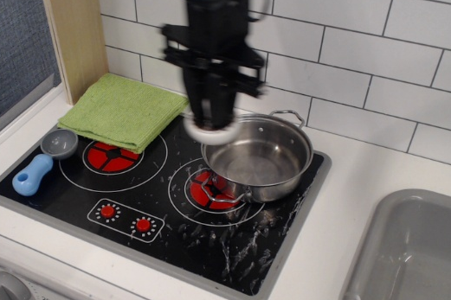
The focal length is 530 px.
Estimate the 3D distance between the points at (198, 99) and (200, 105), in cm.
0.6
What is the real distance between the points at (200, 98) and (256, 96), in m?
0.063
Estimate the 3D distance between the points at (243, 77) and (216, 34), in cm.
3.9
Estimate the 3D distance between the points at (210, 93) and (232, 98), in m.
0.028
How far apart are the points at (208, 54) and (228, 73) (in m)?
0.021
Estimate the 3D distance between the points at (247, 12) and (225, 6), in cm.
2.9
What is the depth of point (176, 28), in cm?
43.6
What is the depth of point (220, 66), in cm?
40.7
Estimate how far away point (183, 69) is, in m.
0.426
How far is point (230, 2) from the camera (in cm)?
38.5
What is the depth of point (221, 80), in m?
0.404
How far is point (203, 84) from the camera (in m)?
0.442
